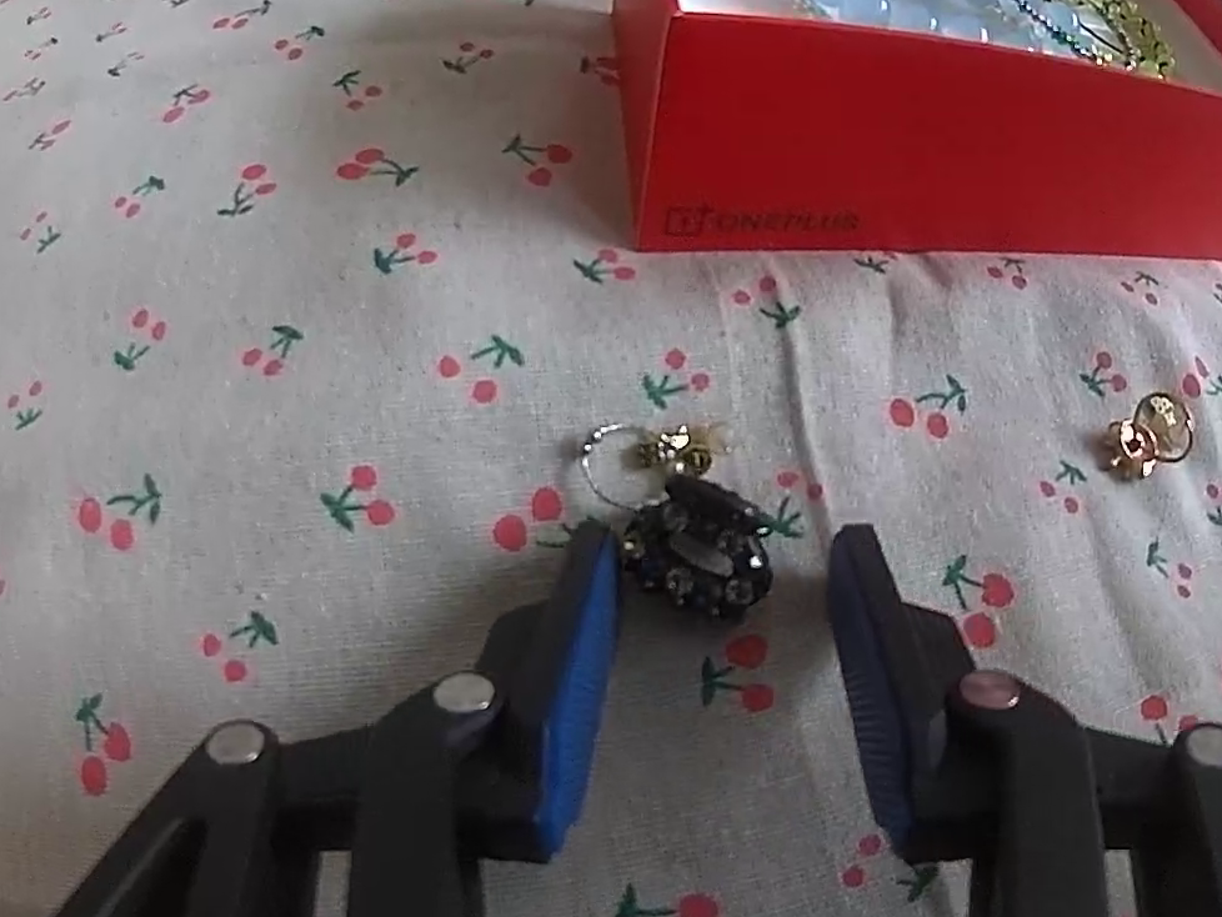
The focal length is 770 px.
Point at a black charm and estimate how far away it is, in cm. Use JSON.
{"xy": [694, 549], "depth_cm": 11.5}
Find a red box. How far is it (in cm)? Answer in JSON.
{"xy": [770, 131], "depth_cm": 13.4}
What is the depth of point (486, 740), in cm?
7.1
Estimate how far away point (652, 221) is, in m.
0.149
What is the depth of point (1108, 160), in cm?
15.2
